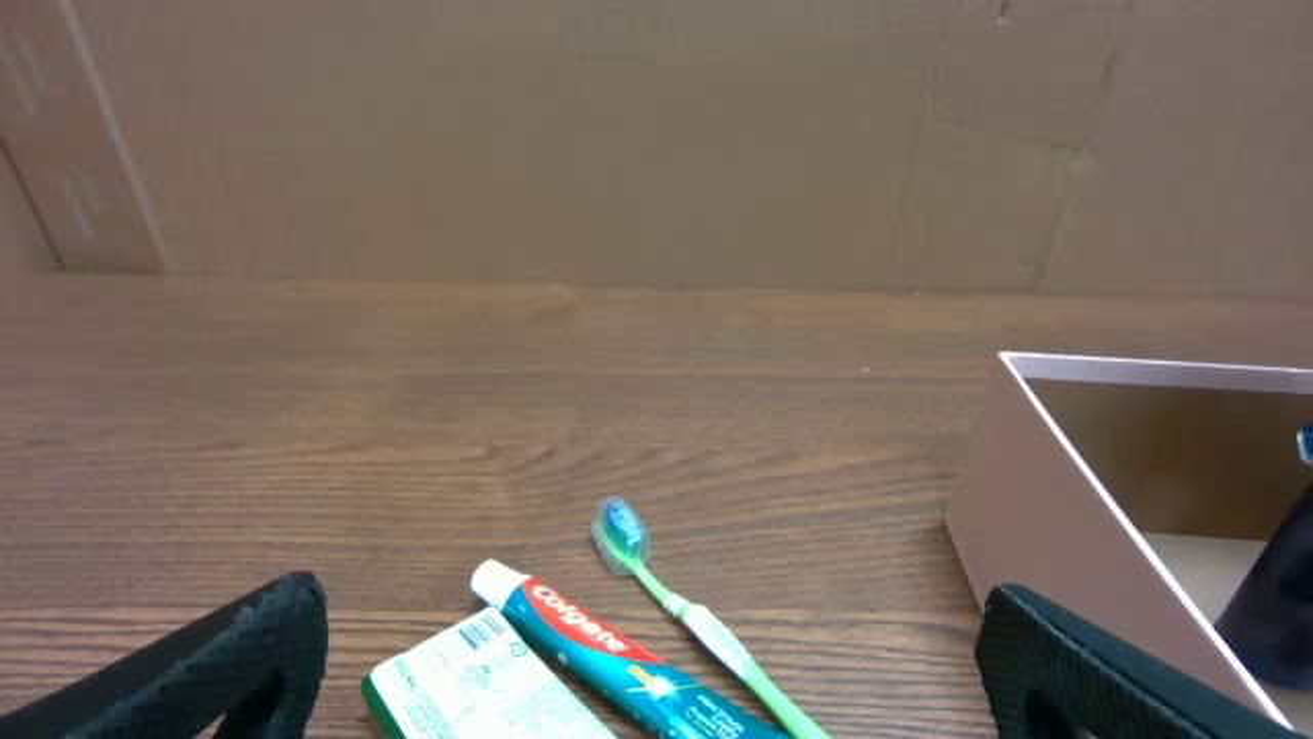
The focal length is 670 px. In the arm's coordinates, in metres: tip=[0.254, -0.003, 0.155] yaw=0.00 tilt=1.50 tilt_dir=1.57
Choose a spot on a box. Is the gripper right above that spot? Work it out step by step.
Box: at (1137, 475)
Where the gripper would land: below the picture
Error right in the picture: about 0.248 m
Error up in the picture: about 0.199 m
Picture right, in the arm's axes = (cos(yaw), sin(yaw)) = (cos(0.00), sin(0.00)) = (1.000, 0.000)
Picture up, in the arm's axes = (-sin(yaw), cos(yaw)) = (0.000, 1.000)
Move = error right * picture right + error up * picture up = 0.248 * (1.000, 0.000) + 0.199 * (0.000, 1.000) = (0.248, 0.199) m
Goal = tip + move = (0.254, -0.003) + (0.248, 0.199) = (0.502, 0.196) m
Distance to move = sqrt(0.248^2 + 0.199^2) = 0.318 m
Lined up (within 0.02 m)? 0.318 >= 0.02, so no
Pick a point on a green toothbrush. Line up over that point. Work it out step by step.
Green toothbrush: at (622, 540)
Where the gripper would land: below the picture
Error right in the picture: about -0.011 m
Error up in the picture: about 0.170 m
Picture right, in the arm's axes = (cos(yaw), sin(yaw)) = (cos(0.00), sin(0.00)) = (1.000, 0.000)
Picture up, in the arm's axes = (-sin(yaw), cos(yaw)) = (0.000, 1.000)
Move = error right * picture right + error up * picture up = -0.011 * (1.000, 0.000) + 0.170 * (0.000, 1.000) = (-0.011, 0.170) m
Goal = tip + move = (0.254, -0.003) + (-0.011, 0.170) = (0.243, 0.167) m
Distance to move = sqrt((-0.011)^2 + 0.170^2) = 0.170 m
Lined up to begin with (within 0.02 m)? 0.170 >= 0.02, so no
